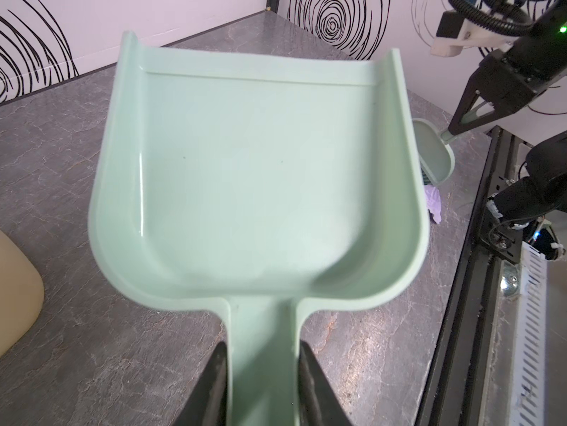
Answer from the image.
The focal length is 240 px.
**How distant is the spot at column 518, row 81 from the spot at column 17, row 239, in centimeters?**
59.8 cm

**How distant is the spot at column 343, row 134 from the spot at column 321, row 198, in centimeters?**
3.6 cm

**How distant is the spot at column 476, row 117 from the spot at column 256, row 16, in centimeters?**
63.9 cm

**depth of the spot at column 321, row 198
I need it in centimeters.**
12.8 cm

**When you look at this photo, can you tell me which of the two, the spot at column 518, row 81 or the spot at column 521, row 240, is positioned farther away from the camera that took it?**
The spot at column 521, row 240

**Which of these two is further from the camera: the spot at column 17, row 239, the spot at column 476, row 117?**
The spot at column 476, row 117

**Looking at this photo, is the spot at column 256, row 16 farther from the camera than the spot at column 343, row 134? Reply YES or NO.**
YES

